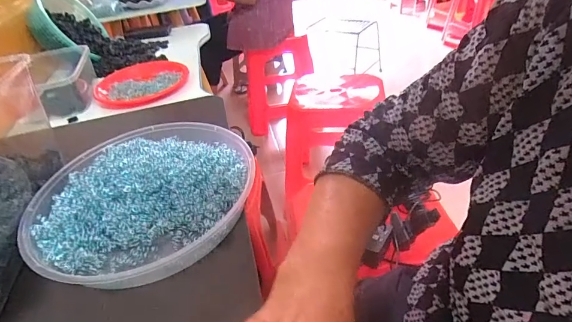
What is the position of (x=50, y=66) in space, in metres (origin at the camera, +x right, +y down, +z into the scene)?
(-0.720, -0.288, 1.056)

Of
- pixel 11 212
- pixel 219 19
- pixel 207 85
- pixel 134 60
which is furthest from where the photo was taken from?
pixel 219 19

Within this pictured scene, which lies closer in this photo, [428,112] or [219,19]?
[428,112]

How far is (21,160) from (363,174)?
0.417 m

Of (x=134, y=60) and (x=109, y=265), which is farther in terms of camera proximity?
(x=134, y=60)

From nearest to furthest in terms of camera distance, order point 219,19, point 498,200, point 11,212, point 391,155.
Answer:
point 498,200, point 391,155, point 11,212, point 219,19

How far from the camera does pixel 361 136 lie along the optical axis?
1.089ft

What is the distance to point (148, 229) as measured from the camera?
35.2 centimetres

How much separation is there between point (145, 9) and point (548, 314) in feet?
5.049

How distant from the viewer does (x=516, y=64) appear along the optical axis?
209 millimetres

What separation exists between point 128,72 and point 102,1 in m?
0.631

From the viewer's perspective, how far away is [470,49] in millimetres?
239

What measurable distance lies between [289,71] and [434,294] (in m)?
2.044

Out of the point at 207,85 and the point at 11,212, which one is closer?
the point at 11,212

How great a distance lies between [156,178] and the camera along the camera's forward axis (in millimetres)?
372

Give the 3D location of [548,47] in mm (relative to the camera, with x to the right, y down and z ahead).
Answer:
(140, -60, 184)

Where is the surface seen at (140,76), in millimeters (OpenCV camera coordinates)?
(-405, -235, 963)

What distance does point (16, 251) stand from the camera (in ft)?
1.067

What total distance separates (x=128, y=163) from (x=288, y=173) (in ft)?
3.925

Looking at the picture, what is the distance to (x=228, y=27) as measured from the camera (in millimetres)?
1717

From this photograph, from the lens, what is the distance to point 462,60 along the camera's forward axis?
246 millimetres

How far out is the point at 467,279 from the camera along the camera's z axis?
0.239 m

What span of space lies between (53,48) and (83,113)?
0.351 metres
